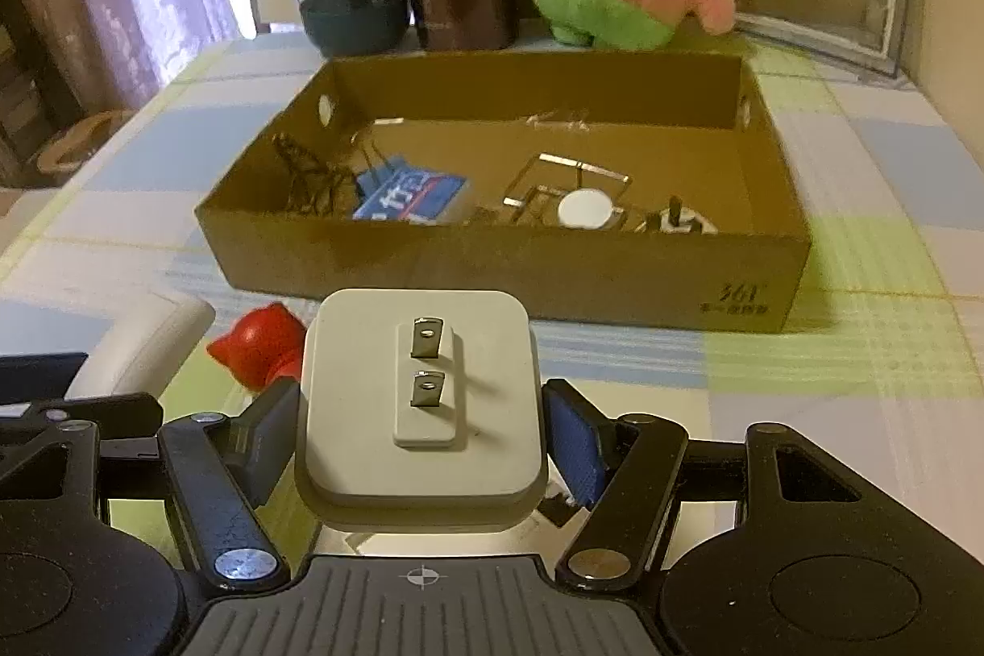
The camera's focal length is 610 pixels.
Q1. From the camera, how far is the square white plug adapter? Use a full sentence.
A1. Looking through the camera, the square white plug adapter is about 11.4 cm away.

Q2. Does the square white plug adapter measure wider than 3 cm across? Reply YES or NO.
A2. YES.

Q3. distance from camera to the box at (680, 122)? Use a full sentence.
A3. The box at (680, 122) appears at a camera distance of 43.5 cm.

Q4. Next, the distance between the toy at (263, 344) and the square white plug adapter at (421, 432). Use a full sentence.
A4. The distance of the toy at (263, 344) from the square white plug adapter at (421, 432) is about 19.3 cm.

